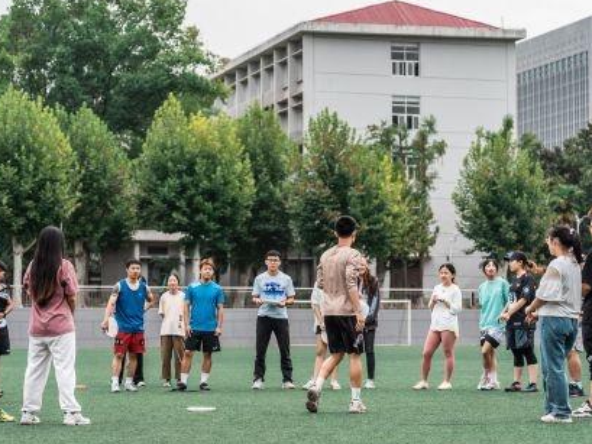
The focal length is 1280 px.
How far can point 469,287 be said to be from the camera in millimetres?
68646

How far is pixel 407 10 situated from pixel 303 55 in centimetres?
809

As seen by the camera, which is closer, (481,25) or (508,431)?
(508,431)

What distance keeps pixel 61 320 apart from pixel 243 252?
45.8 meters

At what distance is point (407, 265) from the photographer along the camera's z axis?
70.2 m

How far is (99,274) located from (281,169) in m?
16.3

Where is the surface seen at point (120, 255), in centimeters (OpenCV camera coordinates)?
(-985, 187, 7165)

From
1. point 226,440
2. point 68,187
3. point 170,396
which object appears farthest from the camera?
point 68,187

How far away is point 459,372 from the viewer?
77.7 ft

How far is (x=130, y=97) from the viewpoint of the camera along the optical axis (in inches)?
2493

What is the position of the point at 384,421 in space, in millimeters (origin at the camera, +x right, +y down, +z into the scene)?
(856, 1937, 12389)

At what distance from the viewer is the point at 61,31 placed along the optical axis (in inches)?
2442

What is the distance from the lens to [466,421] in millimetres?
12425

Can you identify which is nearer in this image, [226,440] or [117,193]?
[226,440]

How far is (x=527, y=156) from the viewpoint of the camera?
59137 millimetres

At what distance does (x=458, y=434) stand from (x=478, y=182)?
4843 centimetres

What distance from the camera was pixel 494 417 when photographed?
12970mm

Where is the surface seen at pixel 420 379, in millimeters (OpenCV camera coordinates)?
(1992, 2526, 20460)

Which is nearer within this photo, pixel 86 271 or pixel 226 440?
pixel 226 440

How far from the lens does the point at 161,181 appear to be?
53.1 meters

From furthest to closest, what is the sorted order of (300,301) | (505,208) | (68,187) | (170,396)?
1. (505,208)
2. (68,187)
3. (300,301)
4. (170,396)

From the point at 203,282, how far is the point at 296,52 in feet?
184

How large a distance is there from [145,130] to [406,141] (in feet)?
43.3
